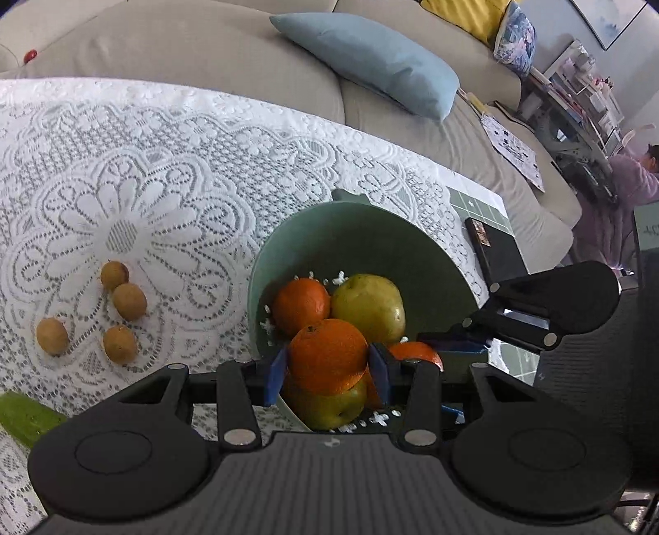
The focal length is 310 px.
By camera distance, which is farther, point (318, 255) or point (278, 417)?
point (318, 255)

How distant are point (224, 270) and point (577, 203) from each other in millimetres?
1264

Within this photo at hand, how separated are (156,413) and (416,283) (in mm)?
253

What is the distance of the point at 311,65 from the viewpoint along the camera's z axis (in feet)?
1.792

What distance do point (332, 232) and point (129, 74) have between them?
0.440m

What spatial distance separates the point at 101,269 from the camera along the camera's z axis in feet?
0.616

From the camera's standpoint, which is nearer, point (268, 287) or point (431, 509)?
point (431, 509)

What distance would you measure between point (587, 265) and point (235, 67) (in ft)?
1.862

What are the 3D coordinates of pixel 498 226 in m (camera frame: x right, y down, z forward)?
(0.334, -0.096, 0.545)

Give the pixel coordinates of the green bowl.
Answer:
(370, 230)

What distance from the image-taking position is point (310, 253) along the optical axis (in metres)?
0.252

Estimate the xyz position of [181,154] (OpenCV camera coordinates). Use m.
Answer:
(-0.166, -0.134, 0.295)

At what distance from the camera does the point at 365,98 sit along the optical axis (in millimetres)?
578

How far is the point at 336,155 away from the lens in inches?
16.06

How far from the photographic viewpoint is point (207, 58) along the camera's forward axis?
41.6 centimetres

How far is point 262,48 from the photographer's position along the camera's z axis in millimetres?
496

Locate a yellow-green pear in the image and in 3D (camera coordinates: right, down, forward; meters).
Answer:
(329, 405), at (-0.001, 0.082, 0.180)

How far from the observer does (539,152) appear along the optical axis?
970 millimetres

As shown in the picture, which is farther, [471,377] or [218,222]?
[218,222]

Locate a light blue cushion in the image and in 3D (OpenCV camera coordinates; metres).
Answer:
[370, 61], at (0.084, -0.447, 0.529)

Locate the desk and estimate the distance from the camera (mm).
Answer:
[164, 164], 279 mm
